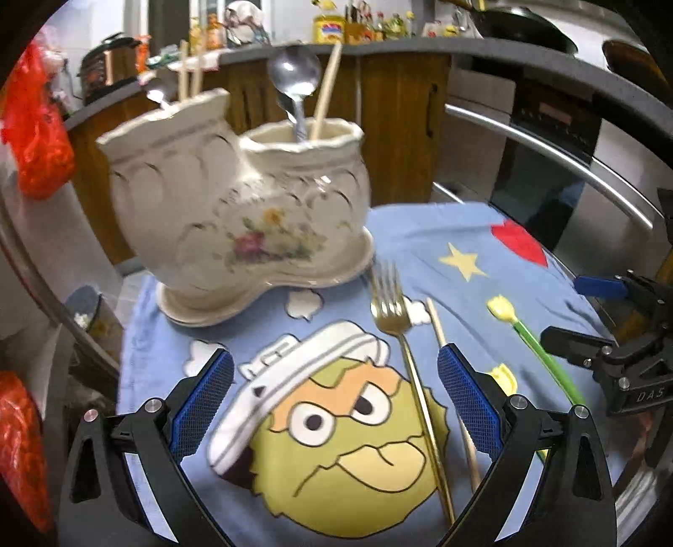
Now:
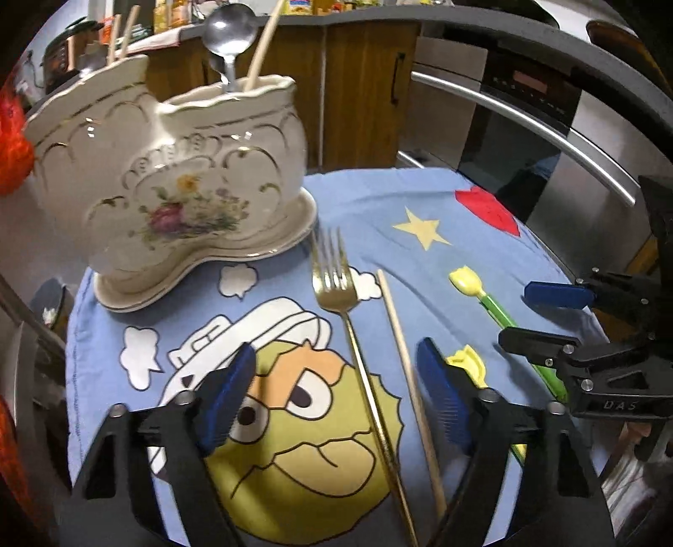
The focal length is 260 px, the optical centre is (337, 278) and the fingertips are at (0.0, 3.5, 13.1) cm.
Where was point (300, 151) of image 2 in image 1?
[366, 193]
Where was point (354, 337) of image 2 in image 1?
[410, 356]
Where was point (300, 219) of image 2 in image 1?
[360, 252]
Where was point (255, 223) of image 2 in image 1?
[327, 255]
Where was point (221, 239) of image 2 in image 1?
[293, 266]
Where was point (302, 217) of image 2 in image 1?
[362, 250]
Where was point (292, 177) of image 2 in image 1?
[360, 216]
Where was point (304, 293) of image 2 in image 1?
[364, 317]
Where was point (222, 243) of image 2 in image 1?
[293, 271]
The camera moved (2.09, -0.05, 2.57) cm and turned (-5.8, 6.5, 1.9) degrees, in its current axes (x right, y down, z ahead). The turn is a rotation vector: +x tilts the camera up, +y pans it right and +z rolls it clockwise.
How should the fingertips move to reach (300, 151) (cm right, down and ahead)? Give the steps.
In image 1: (366, 193)
Lens distortion: too large to triangulate
Estimated depth ≈ 13.8 cm
Right of the camera ≈ -2.1 cm
Down from the camera ≈ -7.4 cm
Offset = (right, down, depth) − fingertips = (-2.1, -7.4, 13.8) − (0.0, 3.5, 13.1) = (-2.1, -10.9, 0.7) cm
Between the fingers? no
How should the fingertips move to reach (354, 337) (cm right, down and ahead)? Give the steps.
In image 1: (410, 356)
Lens distortion: too large to triangulate
Estimated depth ≈ 14.7 cm
Right of the camera = (x − centre x) × depth / focal length = (354 − 337) × 14.7 / 260 = 1.0 cm
Down from the camera = (y − centre y) × depth / focal length = (337 − 278) × 14.7 / 260 = 3.3 cm
Offset = (right, down, depth) − fingertips = (1.0, 3.3, 14.7) − (0.0, 3.5, 13.1) = (1.0, -0.2, 1.6) cm
Between the fingers? no
